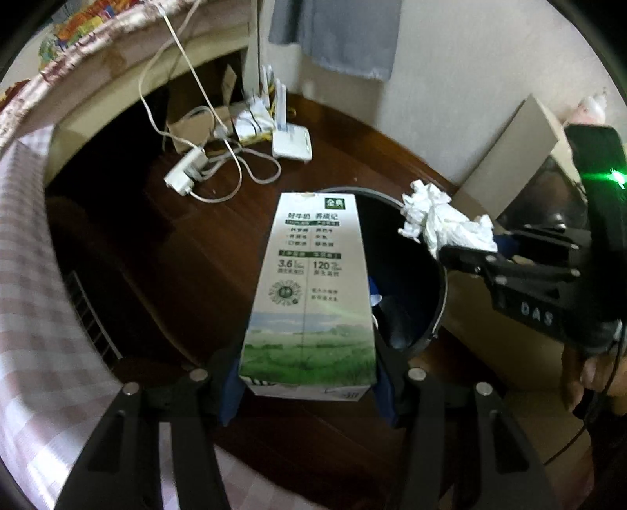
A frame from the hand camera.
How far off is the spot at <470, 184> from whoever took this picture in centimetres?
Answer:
50.2 centimeters
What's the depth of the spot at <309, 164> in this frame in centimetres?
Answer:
64.5 centimeters
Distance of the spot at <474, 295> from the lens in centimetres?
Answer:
32.6 centimeters
